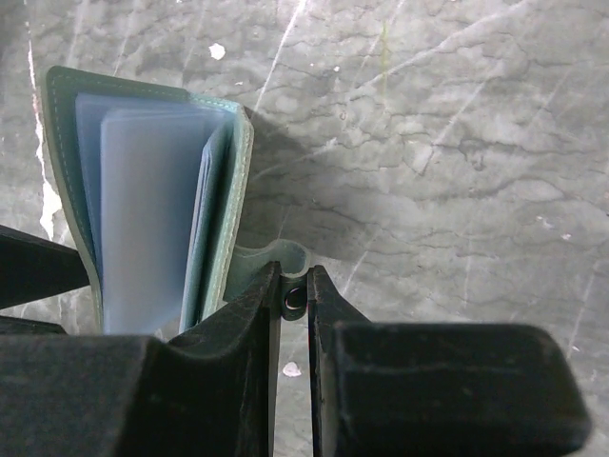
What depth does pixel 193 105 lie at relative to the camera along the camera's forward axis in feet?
0.502

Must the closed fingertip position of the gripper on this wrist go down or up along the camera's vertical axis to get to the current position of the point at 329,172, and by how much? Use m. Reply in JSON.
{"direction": "up", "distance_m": 0.040}

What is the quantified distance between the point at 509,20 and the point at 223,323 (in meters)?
0.133

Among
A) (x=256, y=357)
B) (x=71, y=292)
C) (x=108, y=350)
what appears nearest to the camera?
(x=108, y=350)

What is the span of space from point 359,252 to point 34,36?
0.204 metres

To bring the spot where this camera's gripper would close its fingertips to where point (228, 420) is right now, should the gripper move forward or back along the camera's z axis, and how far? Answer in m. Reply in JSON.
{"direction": "back", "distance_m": 0.089}

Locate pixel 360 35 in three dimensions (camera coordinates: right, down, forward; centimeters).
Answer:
(1.9, -7.3, 14.2)

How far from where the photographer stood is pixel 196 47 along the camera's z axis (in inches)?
6.55

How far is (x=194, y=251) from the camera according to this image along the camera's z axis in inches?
6.04

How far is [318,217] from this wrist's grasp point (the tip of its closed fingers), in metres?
0.029

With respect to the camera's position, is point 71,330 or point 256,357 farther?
point 71,330

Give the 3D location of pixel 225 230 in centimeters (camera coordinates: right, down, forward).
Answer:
(-3.5, 0.2, 14.9)

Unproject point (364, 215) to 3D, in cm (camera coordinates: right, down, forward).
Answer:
(2.3, -0.4, 16.1)

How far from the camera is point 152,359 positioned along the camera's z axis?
3.7 cm

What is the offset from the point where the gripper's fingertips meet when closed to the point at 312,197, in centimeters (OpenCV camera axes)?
(0.4, -2.9, 1.7)

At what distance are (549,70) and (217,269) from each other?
0.140m

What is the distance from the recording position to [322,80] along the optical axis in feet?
0.498

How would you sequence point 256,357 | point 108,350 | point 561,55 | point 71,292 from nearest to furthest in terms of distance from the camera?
point 108,350 → point 256,357 → point 561,55 → point 71,292

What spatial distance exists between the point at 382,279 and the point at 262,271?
59 mm

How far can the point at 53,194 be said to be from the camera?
0.733 ft

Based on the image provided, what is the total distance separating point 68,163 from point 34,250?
1.34 inches

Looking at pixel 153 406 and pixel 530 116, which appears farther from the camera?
pixel 530 116

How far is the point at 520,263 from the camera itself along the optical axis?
0.475ft

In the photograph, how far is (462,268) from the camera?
0.501 feet

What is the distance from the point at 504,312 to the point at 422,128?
8.2 cm

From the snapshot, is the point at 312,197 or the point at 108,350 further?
the point at 312,197

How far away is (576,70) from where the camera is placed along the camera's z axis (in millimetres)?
123
